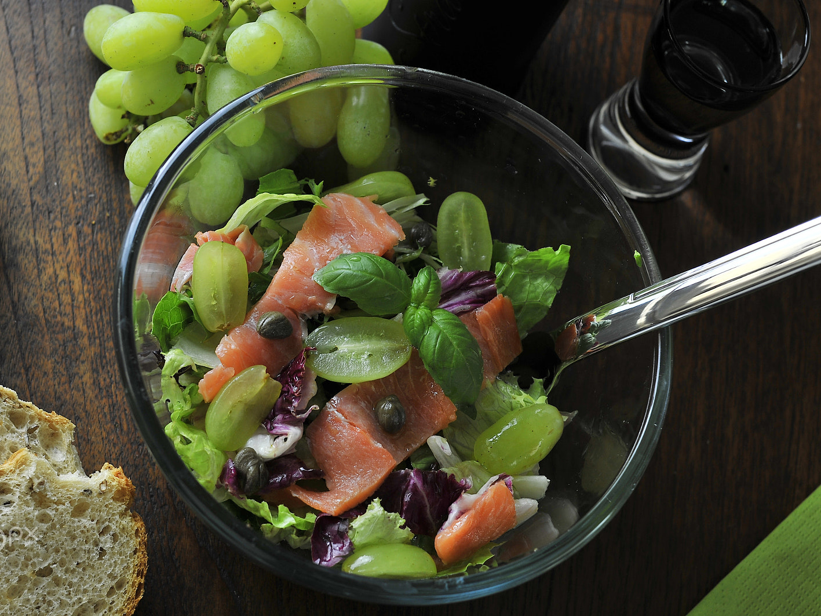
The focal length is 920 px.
[request] What's the spatial distance between the salad seen at (361, 373) and the glass bowl seen at (519, 214)? (Unit: cm)
[reply] 12.1 cm
[request] For the glass bowl seen at (519, 214) and the basil leaf seen at (447, 353), which is farther from the camera?
[reply] the glass bowl
[request] Estimate the camera's range to the salad seen at (361, 373). (Unit: cm)
[reply] 37.0 cm
[request] How far does the green grape seen at (357, 348) sit from the basil leaf seen at (447, 353)? (Unit: cm)
[reply] 3.7 cm
[request] Using depth, how far is the surface at (660, 498) from the surface at (736, 338)? (Unit: cm)
[reply] 9.5 cm
